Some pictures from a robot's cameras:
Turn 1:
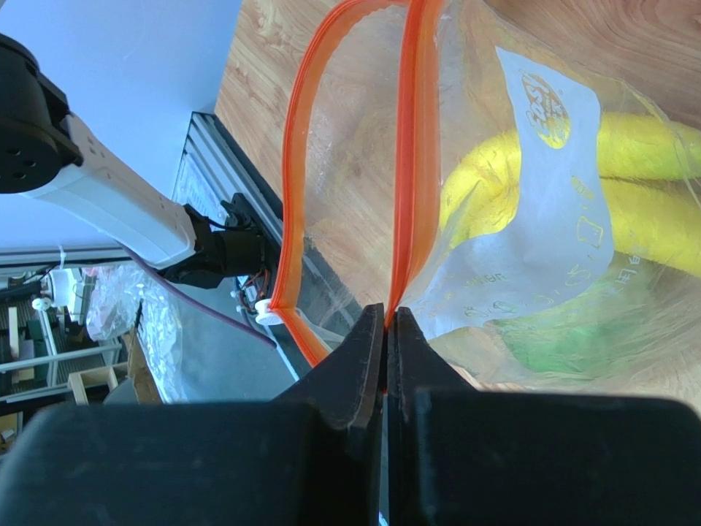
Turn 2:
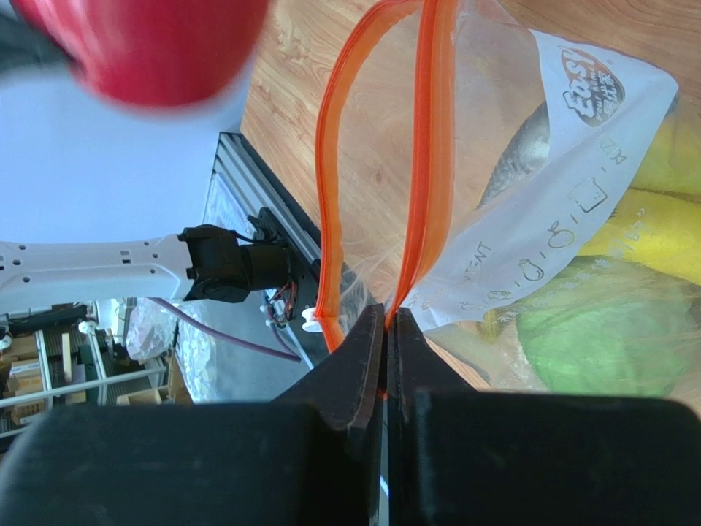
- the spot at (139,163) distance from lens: 31.4 inches
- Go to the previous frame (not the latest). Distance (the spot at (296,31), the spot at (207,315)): 19.2 inches
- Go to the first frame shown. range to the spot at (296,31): 22.5 inches
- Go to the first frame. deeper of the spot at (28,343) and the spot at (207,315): the spot at (28,343)
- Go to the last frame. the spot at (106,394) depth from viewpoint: 163.7 inches
